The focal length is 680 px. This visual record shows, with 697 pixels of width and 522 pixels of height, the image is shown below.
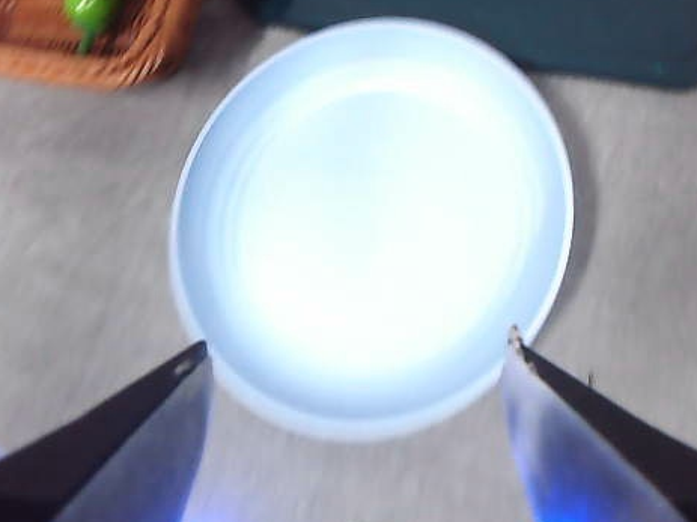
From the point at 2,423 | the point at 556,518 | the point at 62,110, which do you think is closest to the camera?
the point at 556,518

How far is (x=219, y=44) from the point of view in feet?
1.27

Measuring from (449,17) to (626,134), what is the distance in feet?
0.35

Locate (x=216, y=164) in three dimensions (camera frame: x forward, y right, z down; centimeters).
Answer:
(37.2, -7.3, -5.3)

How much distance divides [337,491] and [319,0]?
0.26 meters

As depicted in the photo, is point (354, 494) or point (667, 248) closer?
point (667, 248)

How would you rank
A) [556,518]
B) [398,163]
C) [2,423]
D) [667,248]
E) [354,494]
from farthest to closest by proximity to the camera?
[2,423] > [398,163] > [354,494] > [667,248] > [556,518]

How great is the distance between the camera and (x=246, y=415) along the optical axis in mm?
342

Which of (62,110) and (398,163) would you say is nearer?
(398,163)

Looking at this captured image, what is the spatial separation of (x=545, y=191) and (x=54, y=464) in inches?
10.61

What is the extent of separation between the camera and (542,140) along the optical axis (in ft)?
1.03

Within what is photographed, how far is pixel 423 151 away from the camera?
339mm

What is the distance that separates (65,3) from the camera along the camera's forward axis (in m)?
0.37

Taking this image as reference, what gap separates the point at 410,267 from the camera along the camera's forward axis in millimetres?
330

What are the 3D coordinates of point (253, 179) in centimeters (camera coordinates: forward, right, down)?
(36.4, -5.1, -4.4)

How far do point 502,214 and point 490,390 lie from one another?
8.2 centimetres

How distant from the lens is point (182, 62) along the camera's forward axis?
0.39 m

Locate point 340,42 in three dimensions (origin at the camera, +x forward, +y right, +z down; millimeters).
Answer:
(339, -4, -111)

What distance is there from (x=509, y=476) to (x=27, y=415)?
25.7 cm

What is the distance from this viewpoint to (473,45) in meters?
0.31

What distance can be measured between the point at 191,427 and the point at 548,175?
241mm

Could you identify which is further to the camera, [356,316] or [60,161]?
[60,161]

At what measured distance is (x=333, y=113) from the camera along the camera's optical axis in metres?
0.36
